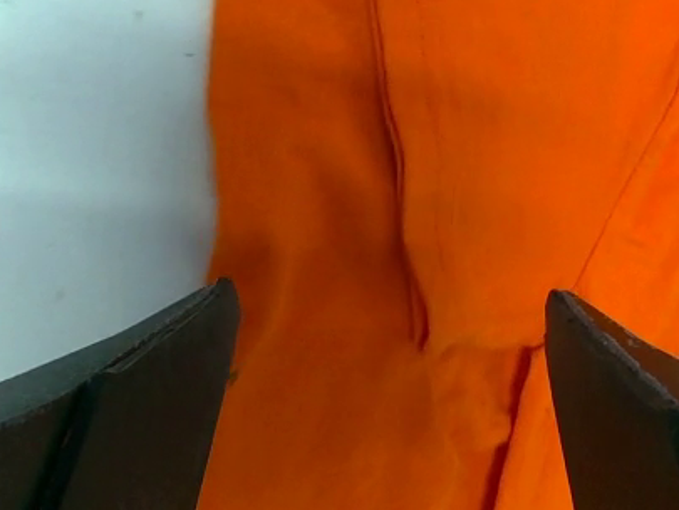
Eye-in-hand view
Question: I need to know: is the spot at pixel [202, 93] over 8.6cm from the camera? (Y/N)
Answer: Y.

Question: Distance from the spot at pixel [52, 67] to the spot at pixel [15, 333]?
Answer: 7.0cm.

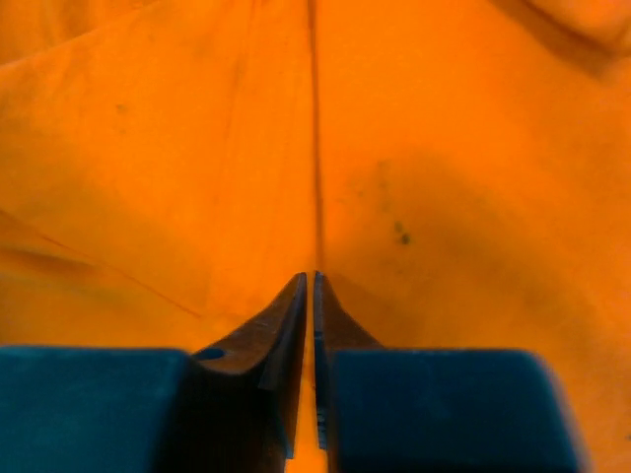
Question: I need to know: is the spot at pixel [604, 361] over 8cm from the camera? (Y/N)
Answer: Y.

Question: Distance from the spot at pixel [319, 140] to the spot at pixel [604, 361]?
Answer: 15.7cm.

